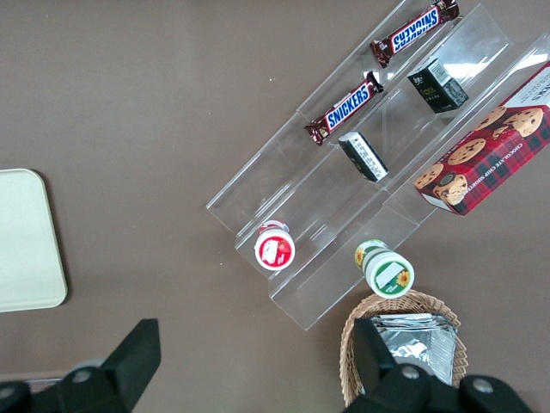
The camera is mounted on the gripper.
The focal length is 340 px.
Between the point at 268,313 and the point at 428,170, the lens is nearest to the point at 428,170.
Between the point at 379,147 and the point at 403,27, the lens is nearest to the point at 403,27.
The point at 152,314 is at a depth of 640 mm.
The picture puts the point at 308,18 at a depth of 560 mm.
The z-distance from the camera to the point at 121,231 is 610 mm.
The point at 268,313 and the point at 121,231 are 306 mm apart.
